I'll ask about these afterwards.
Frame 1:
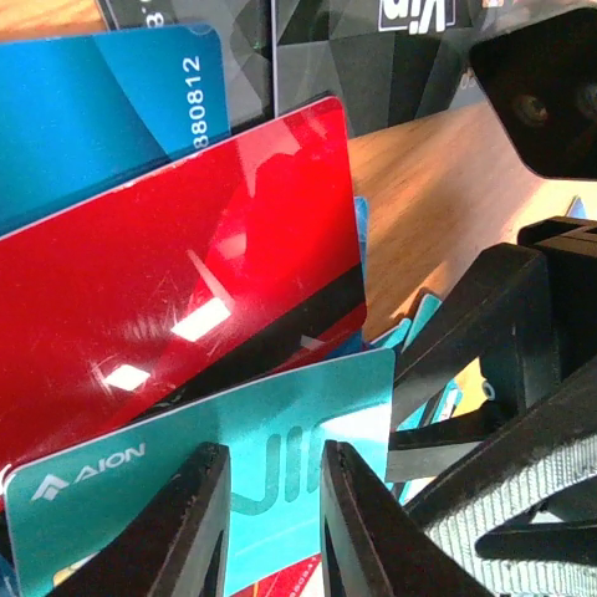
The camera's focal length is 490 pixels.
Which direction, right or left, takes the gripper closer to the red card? left
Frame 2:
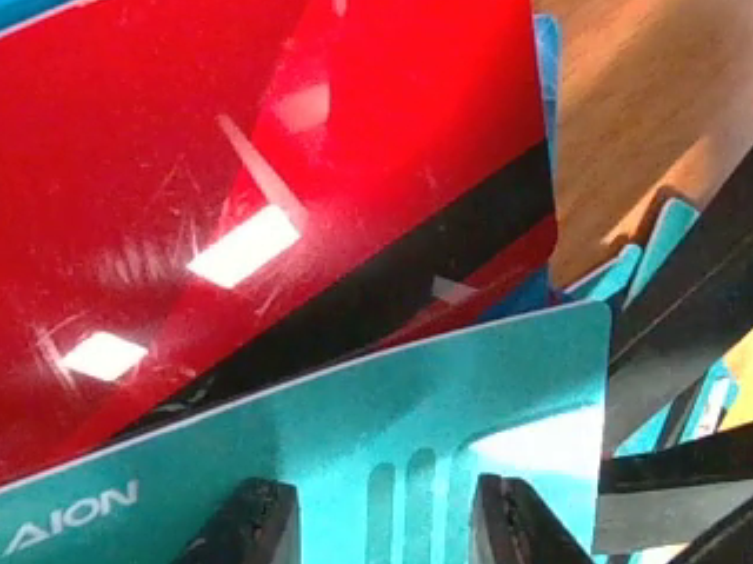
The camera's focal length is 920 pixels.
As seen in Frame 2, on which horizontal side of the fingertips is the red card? left
